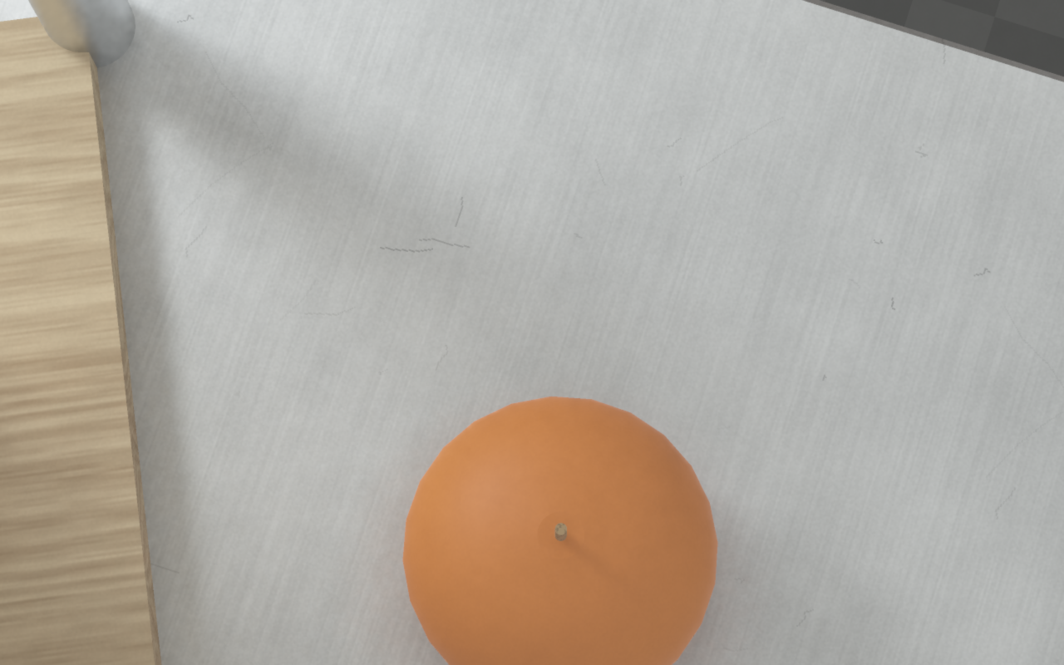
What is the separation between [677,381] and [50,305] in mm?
148

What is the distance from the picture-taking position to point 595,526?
2.025 feet

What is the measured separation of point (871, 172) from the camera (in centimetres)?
69.8

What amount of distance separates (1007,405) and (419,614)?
151 mm

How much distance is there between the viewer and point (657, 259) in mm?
694

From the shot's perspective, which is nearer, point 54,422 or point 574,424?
point 574,424

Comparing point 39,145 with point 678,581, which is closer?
point 678,581

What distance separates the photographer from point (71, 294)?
2.230 ft

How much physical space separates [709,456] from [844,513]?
0.034 m

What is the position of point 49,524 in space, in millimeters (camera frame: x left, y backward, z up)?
(111, -669, -44)

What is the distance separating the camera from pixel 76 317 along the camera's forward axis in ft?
2.227

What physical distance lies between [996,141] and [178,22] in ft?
0.654

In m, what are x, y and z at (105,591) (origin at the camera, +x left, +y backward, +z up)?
(0.098, -0.666, -0.059)

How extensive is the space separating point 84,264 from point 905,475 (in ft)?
0.651

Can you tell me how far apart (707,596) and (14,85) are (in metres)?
0.205

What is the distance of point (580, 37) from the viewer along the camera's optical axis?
705 millimetres

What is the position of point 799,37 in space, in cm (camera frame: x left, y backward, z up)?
(-6.5, -70.5, 7.1)

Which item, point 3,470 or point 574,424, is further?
point 3,470

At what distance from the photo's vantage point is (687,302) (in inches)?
27.24

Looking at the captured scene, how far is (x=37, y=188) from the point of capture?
685mm

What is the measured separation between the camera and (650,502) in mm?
623
